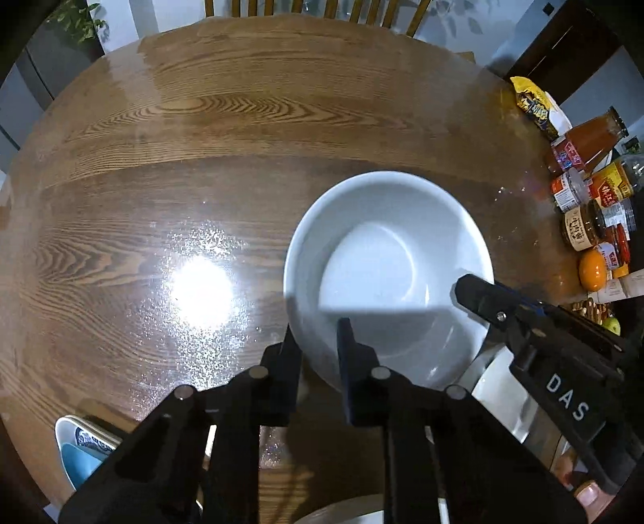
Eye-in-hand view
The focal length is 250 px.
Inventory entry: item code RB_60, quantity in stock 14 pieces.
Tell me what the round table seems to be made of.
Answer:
Wood, with a glossy finish.
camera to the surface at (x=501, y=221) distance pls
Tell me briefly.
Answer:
The surface at (x=501, y=221) sits 7.7 in from the camera.
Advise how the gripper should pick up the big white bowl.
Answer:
Grip it gently by the rim and keep it level while lifting.
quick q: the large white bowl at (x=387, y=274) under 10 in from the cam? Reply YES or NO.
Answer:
YES
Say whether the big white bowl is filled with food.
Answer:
No, it's empty.
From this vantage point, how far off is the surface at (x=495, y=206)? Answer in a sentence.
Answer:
The z-distance from the camera to the surface at (x=495, y=206) is 7.8 in.
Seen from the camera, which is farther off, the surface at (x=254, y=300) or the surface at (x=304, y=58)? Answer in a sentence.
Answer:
Comparing how far the surface at (x=254, y=300) and the surface at (x=304, y=58) are from the camera, the farther is the surface at (x=304, y=58).
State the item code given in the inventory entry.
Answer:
RB_60
